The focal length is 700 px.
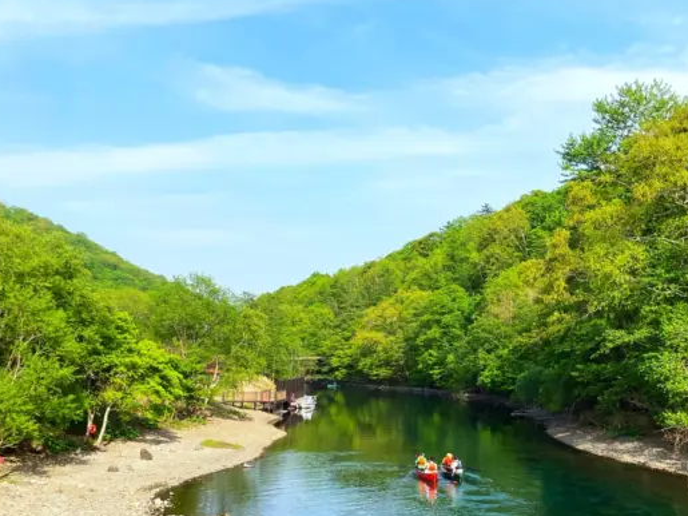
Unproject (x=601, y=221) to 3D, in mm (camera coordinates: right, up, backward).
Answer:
(19355, 2752, -50706)

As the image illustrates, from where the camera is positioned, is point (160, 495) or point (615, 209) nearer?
point (160, 495)

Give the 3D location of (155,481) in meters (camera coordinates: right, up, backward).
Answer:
(-9.82, -11.82, -38.06)

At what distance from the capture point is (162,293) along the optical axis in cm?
6454

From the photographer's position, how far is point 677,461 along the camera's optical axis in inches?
1528

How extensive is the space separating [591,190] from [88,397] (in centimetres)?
4414

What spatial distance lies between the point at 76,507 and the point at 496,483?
20.6m

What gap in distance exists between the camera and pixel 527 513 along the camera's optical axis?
30471 millimetres

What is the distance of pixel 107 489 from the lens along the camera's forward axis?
34751 mm

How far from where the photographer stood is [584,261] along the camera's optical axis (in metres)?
51.2

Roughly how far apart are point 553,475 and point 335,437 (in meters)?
24.2

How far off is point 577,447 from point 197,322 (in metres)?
33.6

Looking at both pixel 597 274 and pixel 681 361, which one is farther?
pixel 597 274

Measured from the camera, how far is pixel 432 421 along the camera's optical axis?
69.3 metres

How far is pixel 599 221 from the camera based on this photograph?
5091 cm

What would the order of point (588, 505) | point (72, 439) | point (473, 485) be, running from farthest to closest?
point (72, 439) → point (473, 485) → point (588, 505)

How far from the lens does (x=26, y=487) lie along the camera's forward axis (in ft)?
107

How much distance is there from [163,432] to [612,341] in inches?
1306

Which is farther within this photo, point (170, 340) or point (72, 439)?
point (170, 340)

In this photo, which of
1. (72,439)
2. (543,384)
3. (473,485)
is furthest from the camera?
(543,384)

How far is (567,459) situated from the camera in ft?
144

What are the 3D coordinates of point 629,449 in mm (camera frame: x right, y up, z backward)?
(18805, -12631, -44257)

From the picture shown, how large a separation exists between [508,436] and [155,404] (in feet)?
89.7
